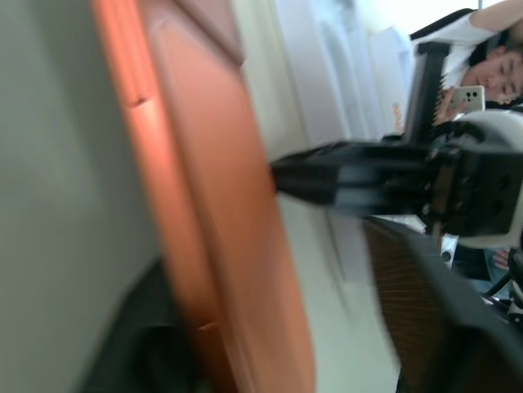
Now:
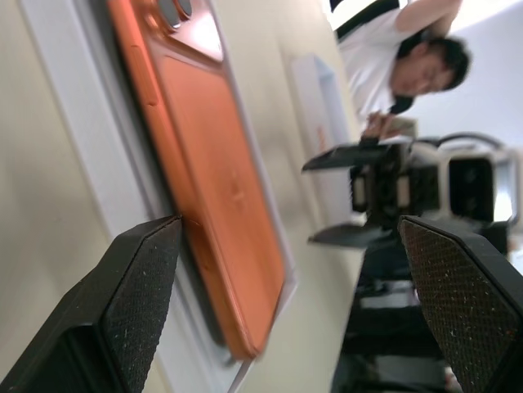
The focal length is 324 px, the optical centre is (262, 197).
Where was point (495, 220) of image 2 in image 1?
out of view
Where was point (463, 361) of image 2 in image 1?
on the gripper
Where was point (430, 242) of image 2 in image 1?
on the gripper
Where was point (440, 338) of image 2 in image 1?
on the gripper
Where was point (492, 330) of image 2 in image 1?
on the gripper
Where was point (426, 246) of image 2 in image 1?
on the gripper
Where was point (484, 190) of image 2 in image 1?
out of view
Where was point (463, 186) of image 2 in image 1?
out of view
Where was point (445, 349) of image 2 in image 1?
on the gripper
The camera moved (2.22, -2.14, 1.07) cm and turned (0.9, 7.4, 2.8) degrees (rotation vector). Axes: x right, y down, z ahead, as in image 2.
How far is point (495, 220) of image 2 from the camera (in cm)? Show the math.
In image 1: out of view, so can't triangulate
Depth by eye ≈ 19.6 cm
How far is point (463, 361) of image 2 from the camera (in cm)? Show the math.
In image 1: it moves with the camera, so can't triangulate
Depth by eye ≈ 7.0 cm
